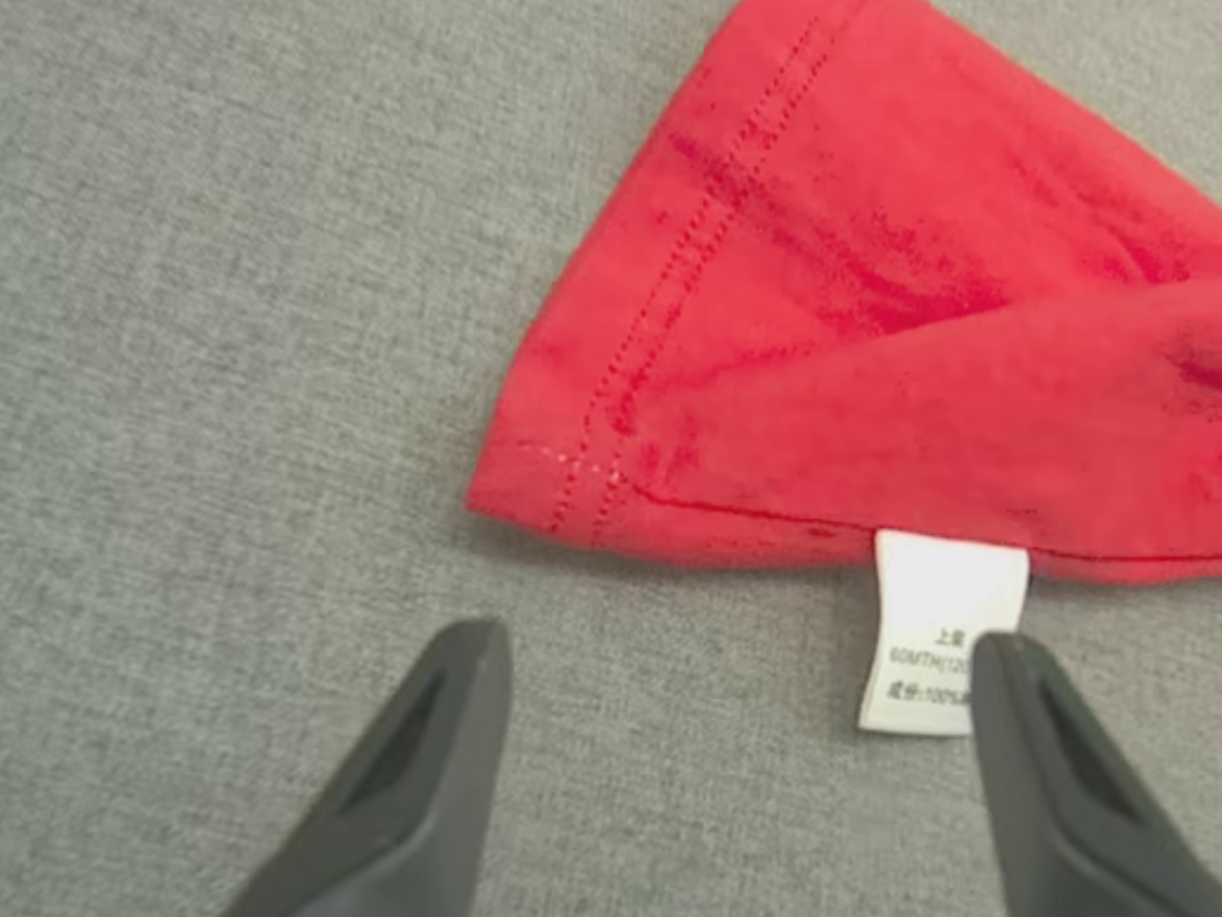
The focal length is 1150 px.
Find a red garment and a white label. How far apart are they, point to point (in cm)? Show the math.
Red garment: at (960, 408), depth ≈ 17.6 cm
White label: at (950, 579), depth ≈ 17.4 cm
Difference across the image ≈ 2.6 cm
Depth difference = 17.6 - 17.4 = 0.2 cm
Total distance = √(difference across the image² + depth difference²) = √(2.6² + 0.2²) = 2.6 cm
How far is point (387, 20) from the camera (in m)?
0.196
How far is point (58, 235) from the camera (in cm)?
15.7
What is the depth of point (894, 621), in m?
0.168
